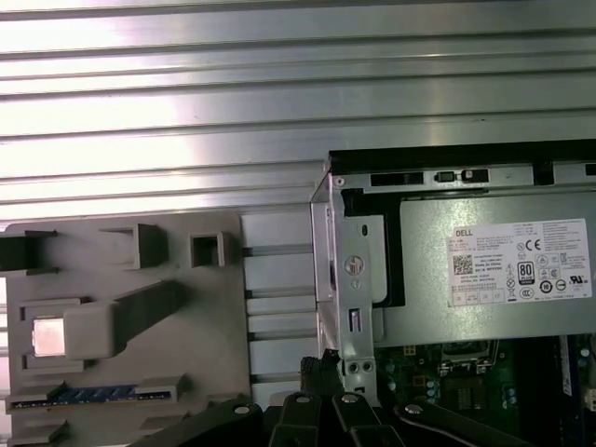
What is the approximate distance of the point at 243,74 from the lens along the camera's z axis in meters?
0.356

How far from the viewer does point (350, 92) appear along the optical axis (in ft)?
1.174

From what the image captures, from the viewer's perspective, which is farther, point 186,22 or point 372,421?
point 186,22

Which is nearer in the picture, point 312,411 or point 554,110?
point 312,411

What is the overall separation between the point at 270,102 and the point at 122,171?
0.157 meters

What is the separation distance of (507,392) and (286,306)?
0.216 meters

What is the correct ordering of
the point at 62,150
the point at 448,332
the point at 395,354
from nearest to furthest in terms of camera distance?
1. the point at 448,332
2. the point at 395,354
3. the point at 62,150

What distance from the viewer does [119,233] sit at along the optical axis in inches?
13.49

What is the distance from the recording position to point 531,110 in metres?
0.361

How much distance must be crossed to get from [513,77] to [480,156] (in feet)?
0.794

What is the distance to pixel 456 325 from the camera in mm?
194

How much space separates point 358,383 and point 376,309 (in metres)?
0.037

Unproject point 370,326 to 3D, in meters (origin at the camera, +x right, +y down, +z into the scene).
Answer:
(0.036, 0.048, 0.180)

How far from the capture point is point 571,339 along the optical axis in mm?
311

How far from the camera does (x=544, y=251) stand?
0.196 m

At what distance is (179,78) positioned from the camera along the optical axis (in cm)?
35.5

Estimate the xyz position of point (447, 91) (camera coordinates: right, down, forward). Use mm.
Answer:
(148, -134, 360)

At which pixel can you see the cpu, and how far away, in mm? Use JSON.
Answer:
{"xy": [47, 337], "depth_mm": 324}
